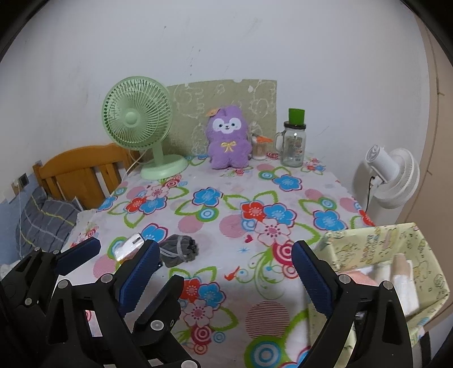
Operator: how wide the purple plush toy at (229, 139) is?
1. 5.1 in 2. 2.7 in 3. 9.9 in
Robot: 1. 5.1 in
Operator: Depth-wise, the crumpled grey sock at (178, 249) or the small printed packet at (129, 249): which comes first?
1. the small printed packet 2. the crumpled grey sock
Robot: 1. the small printed packet
Operator: Distance of the yellow-green fabric box at (368, 246) from the lens?
1. 4.3 in 2. 6.7 in
Robot: 2. 6.7 in
